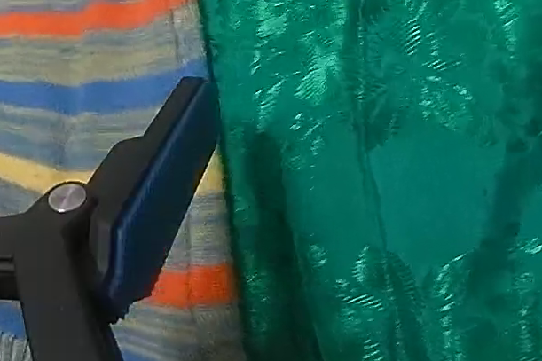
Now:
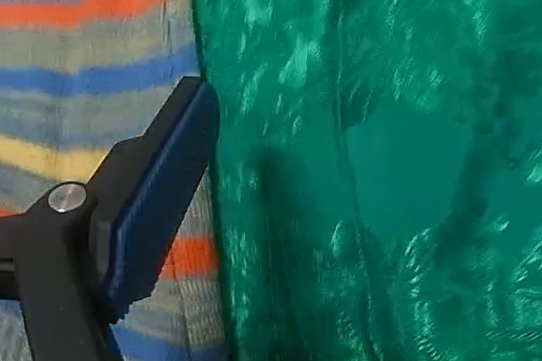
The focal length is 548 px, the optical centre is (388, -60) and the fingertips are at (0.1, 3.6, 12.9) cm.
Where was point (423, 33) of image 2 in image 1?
[451, 45]
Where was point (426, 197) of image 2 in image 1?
[458, 222]
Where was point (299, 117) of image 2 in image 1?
[320, 137]
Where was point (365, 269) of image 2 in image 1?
[393, 295]
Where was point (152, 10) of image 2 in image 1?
[158, 19]
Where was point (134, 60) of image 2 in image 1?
[140, 72]
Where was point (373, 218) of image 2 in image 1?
[402, 244]
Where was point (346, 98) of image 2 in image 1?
[369, 116]
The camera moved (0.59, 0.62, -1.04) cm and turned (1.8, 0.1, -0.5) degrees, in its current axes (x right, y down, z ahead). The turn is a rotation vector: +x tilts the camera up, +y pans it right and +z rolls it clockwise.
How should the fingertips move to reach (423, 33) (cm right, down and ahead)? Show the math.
In image 1: (451, 45)
Lens distortion: small
With the camera's turn undone = (451, 45) rotated by (-1.8, -0.1, 0.5) degrees = (449, 63)
Shift in y = 63 - 33 = 30 px
Pixels from centre = 63 - (-60) = 123 px
Depth = (focal length * move down - pixels from centre * move ahead) / shift = (548 * 0.62 - 123 * (-1.04)) / 30 = (339.76 - (-127.92)) / 30 = 467.68 / 30 = 15.6 cm
Right of the camera = (x - centre x) * depth / focal length = (423 - 388) * 15.6 / 548 = 1.0 cm
Down from the camera = (y - centre y) * depth / focal length = (33 - (-60)) * 15.6 / 548 = 2.6 cm
Offset = (right, down, depth) - fingertips = (1.0, 2.6, 15.6) - (0.1, 3.6, 12.9) = (0.9, -1.0, 2.7) cm
Is that point where the fingertips would close? no
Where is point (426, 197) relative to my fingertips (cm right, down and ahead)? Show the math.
In image 1: (458, 222)
Lens distortion: too large to triangulate
Estimated depth: about 12.1 cm
Right of the camera: about 0.9 cm
Down from the camera: about 6.2 cm
Offset = (right, down, depth) - fingertips = (0.9, 6.2, 12.1) - (0.1, 3.6, 12.9) = (0.8, 2.6, -0.8) cm
Is that point where the fingertips would close? no
